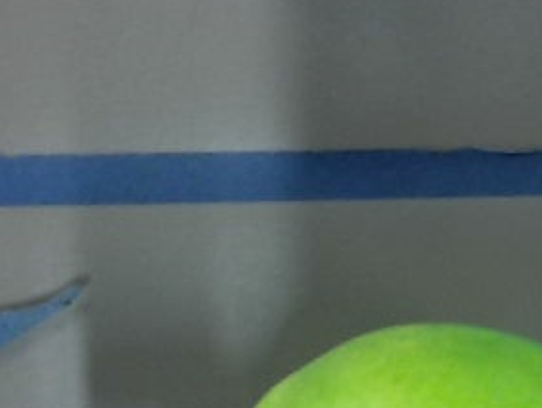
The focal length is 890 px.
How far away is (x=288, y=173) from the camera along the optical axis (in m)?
0.184

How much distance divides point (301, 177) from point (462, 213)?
0.111ft

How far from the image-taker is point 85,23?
0.185m

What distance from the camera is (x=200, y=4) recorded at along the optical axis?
18.2cm

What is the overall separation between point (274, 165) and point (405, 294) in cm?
3.8

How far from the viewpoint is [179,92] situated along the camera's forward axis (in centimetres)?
18.3

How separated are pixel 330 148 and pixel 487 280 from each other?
4.2 cm

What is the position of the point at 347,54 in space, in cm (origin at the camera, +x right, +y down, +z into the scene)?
(1.6, -3.0, 18.2)

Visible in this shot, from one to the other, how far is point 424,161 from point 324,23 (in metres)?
0.034

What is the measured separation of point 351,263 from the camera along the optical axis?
7.15 inches

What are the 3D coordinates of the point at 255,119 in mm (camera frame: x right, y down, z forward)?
(-3, -17, 180)

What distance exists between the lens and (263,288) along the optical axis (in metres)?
0.183

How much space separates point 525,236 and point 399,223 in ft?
0.086

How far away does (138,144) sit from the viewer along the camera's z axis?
0.609ft

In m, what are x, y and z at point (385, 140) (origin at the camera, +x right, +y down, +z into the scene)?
(0.024, -0.013, 0.181)

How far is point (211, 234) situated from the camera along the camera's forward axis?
183mm

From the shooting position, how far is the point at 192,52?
0.185m
